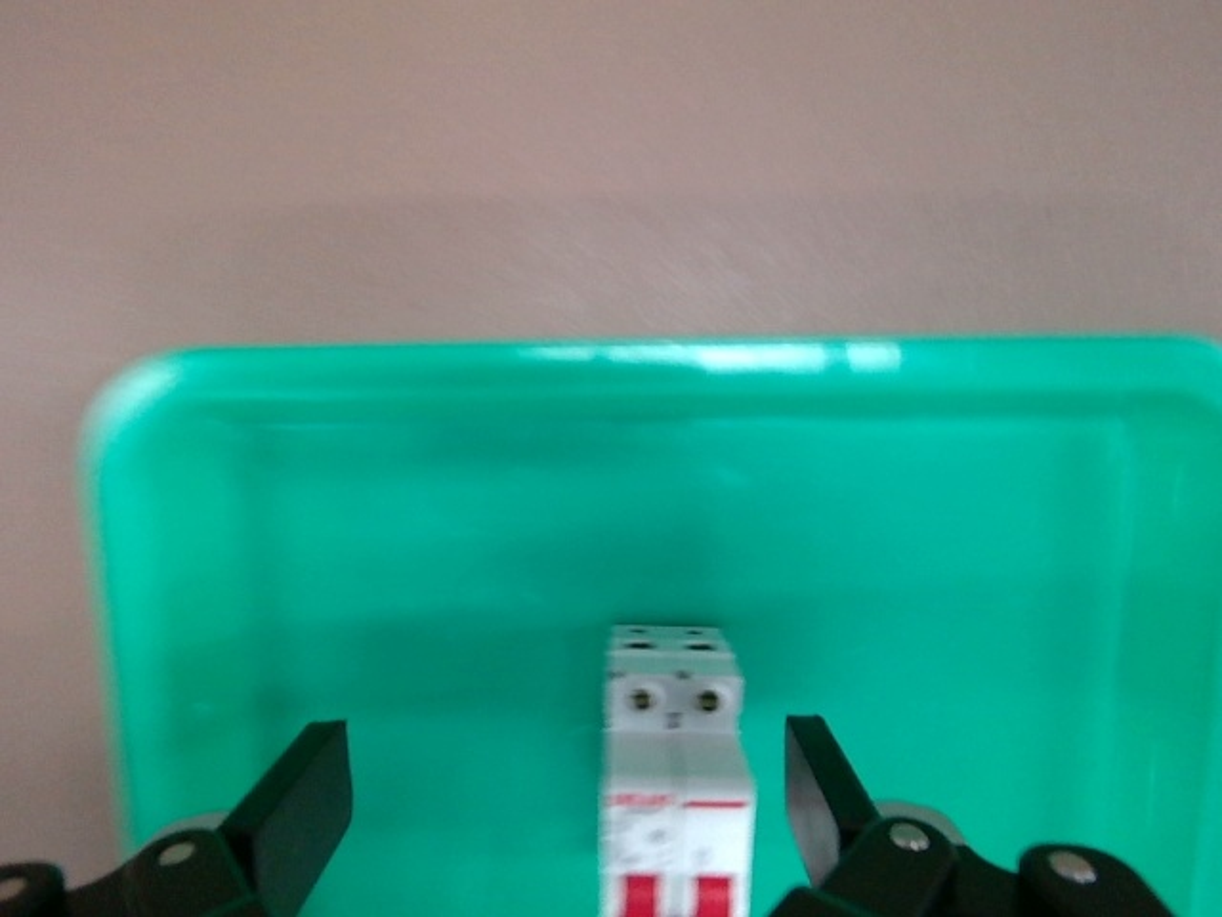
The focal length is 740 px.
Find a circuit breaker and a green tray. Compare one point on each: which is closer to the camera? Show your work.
Circuit breaker: at (673, 784), depth ~ 17.9 cm
Green tray: at (384, 575), depth ~ 23.7 cm
Compare the depths: 17.9 < 23.7
Closer to the camera: circuit breaker
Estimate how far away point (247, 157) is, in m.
0.220
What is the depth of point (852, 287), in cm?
22.5
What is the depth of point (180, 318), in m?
0.227
